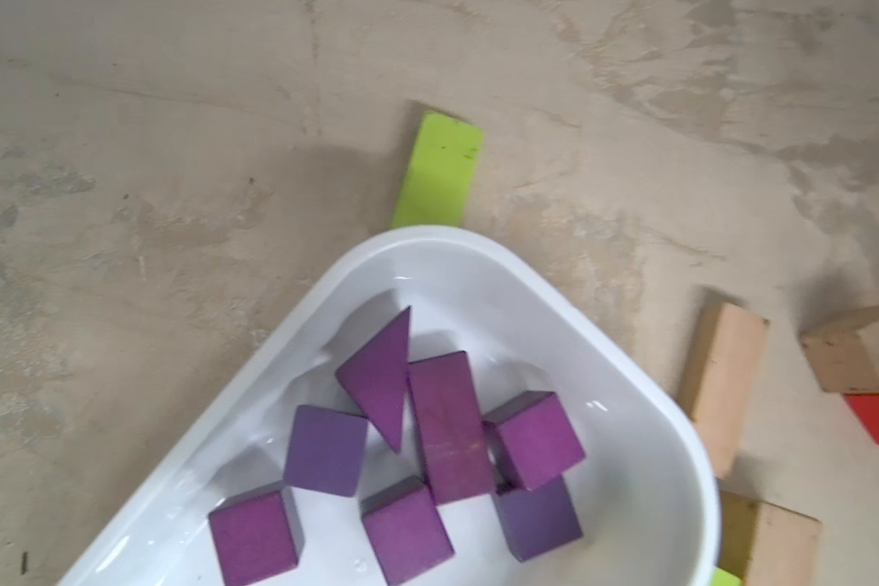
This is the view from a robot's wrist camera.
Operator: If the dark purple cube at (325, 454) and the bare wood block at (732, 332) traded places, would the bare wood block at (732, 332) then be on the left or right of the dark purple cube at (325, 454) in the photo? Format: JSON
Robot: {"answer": "left"}
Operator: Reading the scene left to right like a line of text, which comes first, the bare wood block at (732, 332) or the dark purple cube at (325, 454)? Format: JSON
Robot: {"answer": "the dark purple cube"}
